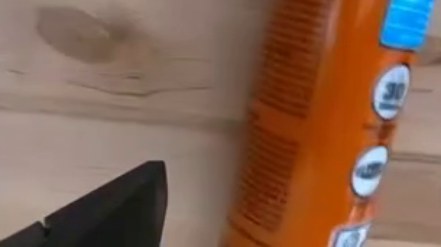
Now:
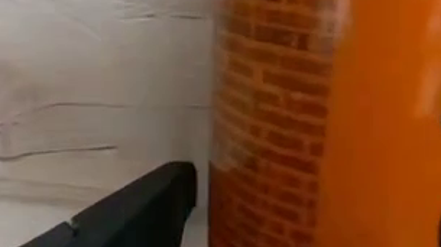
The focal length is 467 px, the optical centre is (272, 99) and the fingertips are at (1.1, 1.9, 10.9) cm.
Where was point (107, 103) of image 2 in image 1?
[203, 59]
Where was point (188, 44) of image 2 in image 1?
[252, 23]
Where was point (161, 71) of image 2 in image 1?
[236, 39]
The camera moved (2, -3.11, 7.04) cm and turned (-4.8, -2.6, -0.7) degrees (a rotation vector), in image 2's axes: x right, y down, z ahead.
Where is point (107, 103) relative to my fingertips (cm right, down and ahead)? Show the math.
Match in image 1: (203, 59)
Lens distortion: small
With the camera's turn undone = (203, 59) rotated by (4.8, 2.6, 0.7) degrees = (225, 19)
Parallax in x = 225 − 107 = 118 px
Pixels from centre = 225 − 272 = -47 px
Depth = (focal length × move right − pixels from centre × move ahead) / parallax = (467 × 2 − (-47) × 7.04) / 118 = (934 − (-330.88)) / 118 = 1264.88 / 118 = 10.7 cm
Right of the camera = (x − centre x) × depth / focal length = (107 − 272) × 10.7 / 467 = -3.8 cm
Down from the camera = (y − centre y) × depth / focal length = (103 − 99) × 10.7 / 467 = 0.1 cm
From the fingertips = (right, down, depth) − fingertips = (-3.8, 0.1, 10.7) − (1.1, 1.9, 10.9) = (-4.9, -1.8, -0.2) cm
Between the fingers? maybe
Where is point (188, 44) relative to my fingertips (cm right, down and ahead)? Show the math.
Match in image 1: (252, 23)
Lens distortion: small
With the camera's turn undone = (252, 23) rotated by (4.8, 2.6, 0.7) degrees = (274, -18)
Parallax in x = 274 − 188 = 86 px
Pixels from centre = 274 − 272 = 2 px
Depth = (focal length × move right − pixels from centre × move ahead) / parallax = (467 × 2 − 2 × 7.04) / 86 = (934 − 14.08) / 86 = 919.92 / 86 = 10.7 cm
Right of the camera = (x − centre x) × depth / focal length = (188 − 272) × 10.7 / 467 = -1.9 cm
Down from the camera = (y − centre y) × depth / focal length = (44 − 99) × 10.7 / 467 = -1.3 cm
From the fingertips = (right, down, depth) − fingertips = (-1.9, -1.3, 10.7) − (1.1, 1.9, 10.9) = (-3.0, -3.2, -0.2) cm
Between the fingers? no
